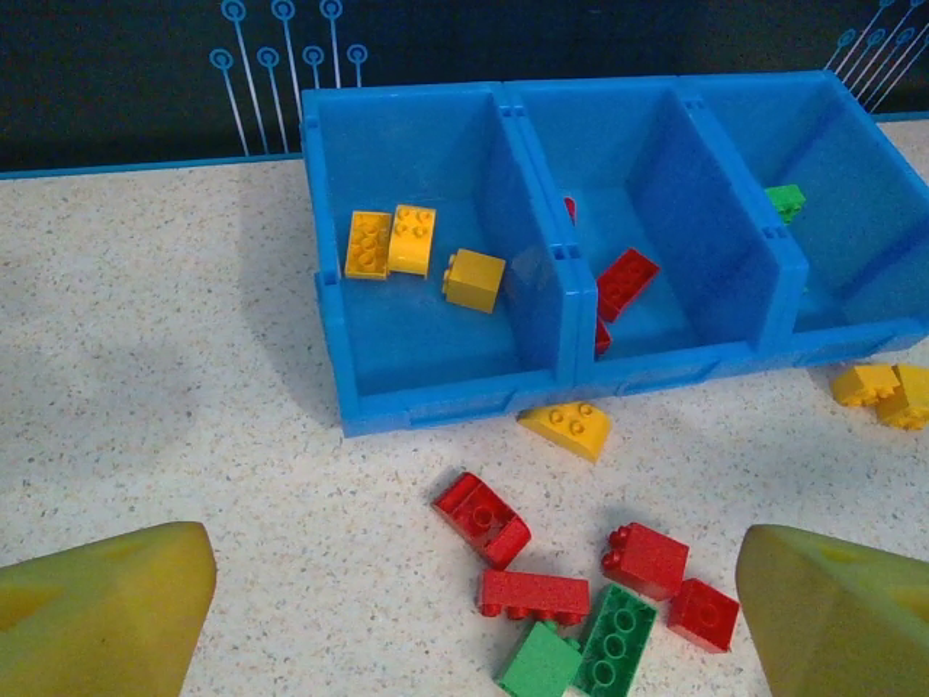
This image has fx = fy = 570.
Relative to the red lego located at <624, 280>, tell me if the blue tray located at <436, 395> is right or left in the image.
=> left
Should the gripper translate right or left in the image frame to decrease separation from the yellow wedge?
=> right
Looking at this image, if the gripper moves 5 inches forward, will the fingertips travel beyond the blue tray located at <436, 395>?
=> no
